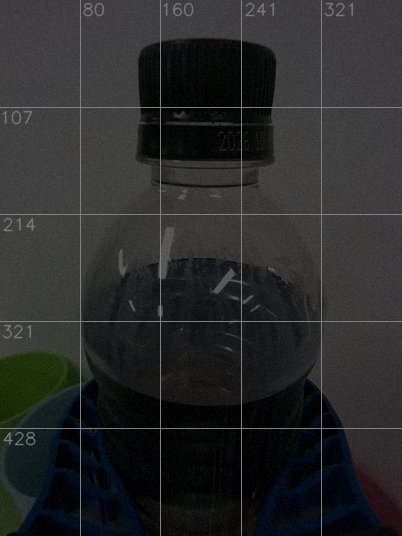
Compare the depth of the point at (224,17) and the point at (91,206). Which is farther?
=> point at (91,206)
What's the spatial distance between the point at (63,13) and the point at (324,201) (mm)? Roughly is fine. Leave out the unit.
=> 303
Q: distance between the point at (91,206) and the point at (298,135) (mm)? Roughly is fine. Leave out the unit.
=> 220
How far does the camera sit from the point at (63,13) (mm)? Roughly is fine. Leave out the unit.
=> 312
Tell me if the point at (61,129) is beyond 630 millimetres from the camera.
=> no
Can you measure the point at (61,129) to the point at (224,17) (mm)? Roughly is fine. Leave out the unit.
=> 193
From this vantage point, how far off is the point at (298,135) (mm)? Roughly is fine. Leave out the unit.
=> 281
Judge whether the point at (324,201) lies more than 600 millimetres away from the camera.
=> no
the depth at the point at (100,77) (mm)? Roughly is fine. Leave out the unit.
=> 310
